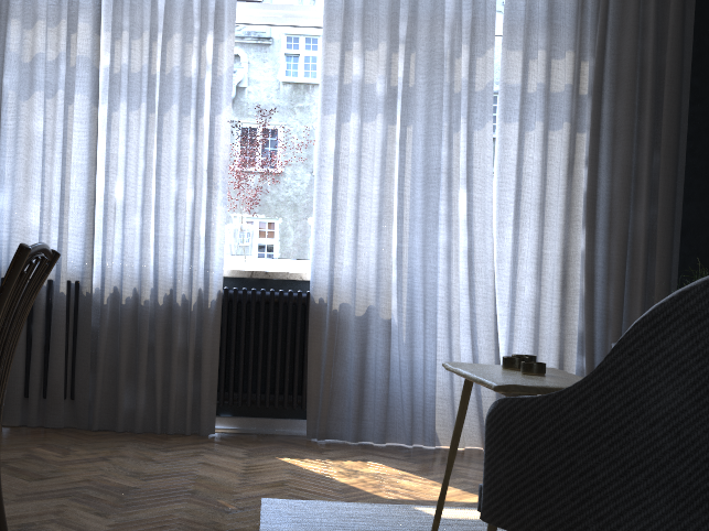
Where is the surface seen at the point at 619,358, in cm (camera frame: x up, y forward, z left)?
(-14, 148, -39)

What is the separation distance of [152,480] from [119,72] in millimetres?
2158

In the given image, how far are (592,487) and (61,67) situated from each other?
403cm

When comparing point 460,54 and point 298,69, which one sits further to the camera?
point 298,69

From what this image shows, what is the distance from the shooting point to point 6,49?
4797 millimetres

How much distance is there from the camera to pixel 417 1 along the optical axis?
4911 mm

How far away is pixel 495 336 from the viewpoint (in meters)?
4.90

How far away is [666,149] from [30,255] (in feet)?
12.0

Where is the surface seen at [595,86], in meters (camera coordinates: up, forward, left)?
(0.87, 4.96, -1.18)

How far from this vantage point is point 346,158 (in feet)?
15.9

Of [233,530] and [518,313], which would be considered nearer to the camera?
[233,530]

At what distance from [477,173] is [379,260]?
0.64m

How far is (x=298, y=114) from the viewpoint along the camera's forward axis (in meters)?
5.27

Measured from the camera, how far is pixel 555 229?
4.94 meters

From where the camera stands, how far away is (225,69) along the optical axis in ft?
15.9

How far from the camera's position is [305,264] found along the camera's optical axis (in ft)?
17.1

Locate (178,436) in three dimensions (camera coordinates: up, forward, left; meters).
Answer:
(-0.84, 4.70, 0.86)

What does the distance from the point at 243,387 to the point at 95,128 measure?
4.87ft

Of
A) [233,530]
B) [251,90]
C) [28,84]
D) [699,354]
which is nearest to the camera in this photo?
[699,354]

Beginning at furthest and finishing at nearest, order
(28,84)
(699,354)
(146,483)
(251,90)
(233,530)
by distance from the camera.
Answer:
(251,90)
(28,84)
(146,483)
(233,530)
(699,354)

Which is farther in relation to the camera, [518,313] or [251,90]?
[251,90]

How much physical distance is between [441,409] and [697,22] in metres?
2.38

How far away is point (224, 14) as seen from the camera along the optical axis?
483 cm
